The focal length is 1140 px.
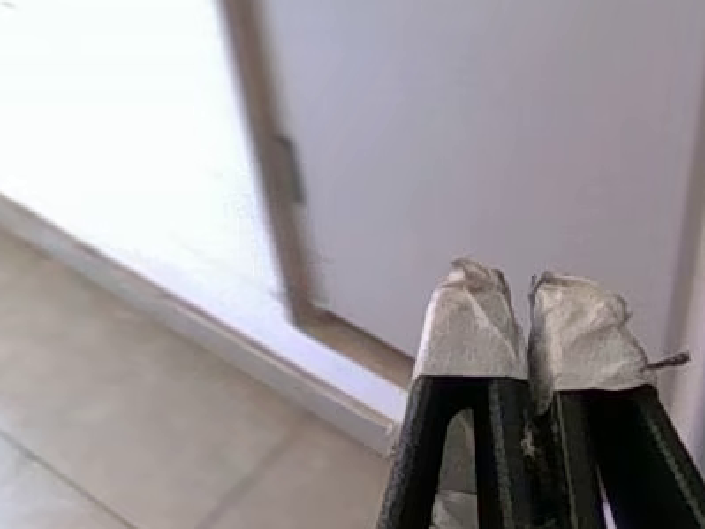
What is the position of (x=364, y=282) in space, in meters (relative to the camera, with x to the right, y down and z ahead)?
(0.015, 0.024, 1.427)

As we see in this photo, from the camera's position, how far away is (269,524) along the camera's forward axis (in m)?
1.586

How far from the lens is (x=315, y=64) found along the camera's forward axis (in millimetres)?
1210

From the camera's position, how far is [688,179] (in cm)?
95.4

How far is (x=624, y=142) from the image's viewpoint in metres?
0.977

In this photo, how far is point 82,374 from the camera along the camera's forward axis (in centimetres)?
182.0

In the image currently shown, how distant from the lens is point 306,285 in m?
1.533

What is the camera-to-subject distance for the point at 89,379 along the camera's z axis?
5.927 feet

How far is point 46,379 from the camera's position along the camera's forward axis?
1823 millimetres

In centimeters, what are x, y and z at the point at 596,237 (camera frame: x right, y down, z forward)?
(23.2, -2.4, 107.8)

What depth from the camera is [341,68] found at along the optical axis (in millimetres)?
1181
